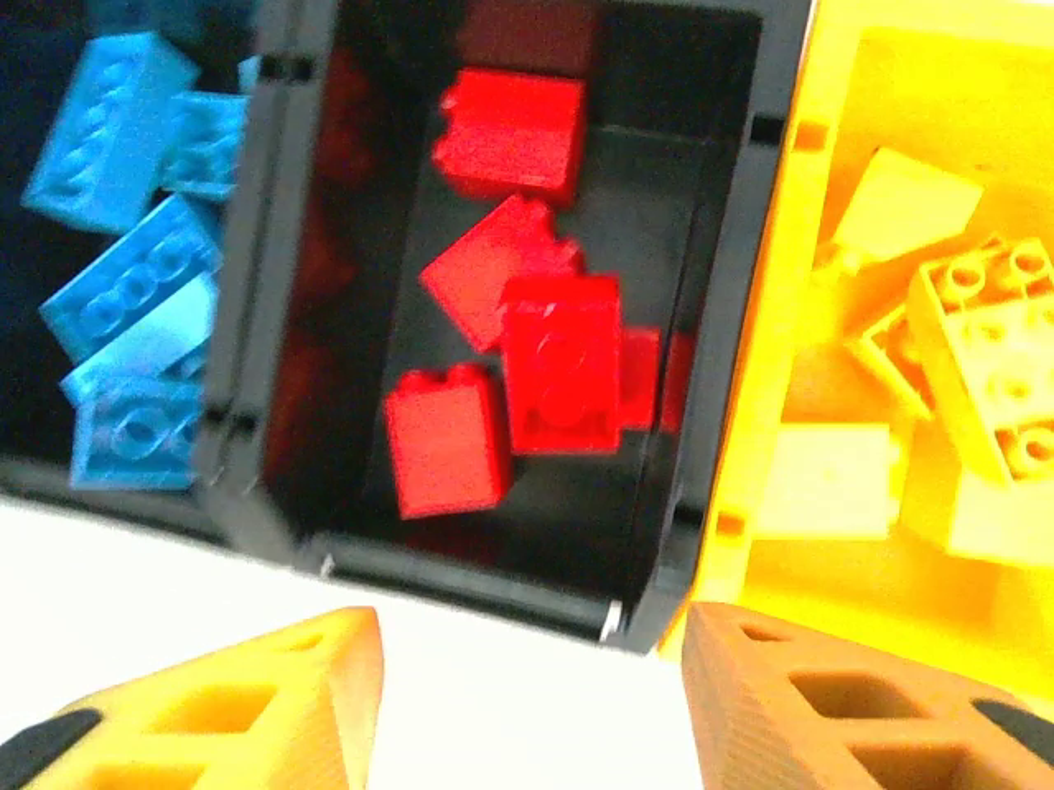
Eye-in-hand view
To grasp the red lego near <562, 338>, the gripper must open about 32 millimetres.
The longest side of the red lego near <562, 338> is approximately 50 millimetres.
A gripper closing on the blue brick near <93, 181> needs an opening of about 37 millimetres.
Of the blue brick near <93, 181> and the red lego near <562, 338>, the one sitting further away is the blue brick.
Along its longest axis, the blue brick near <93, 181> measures 69 millimetres.
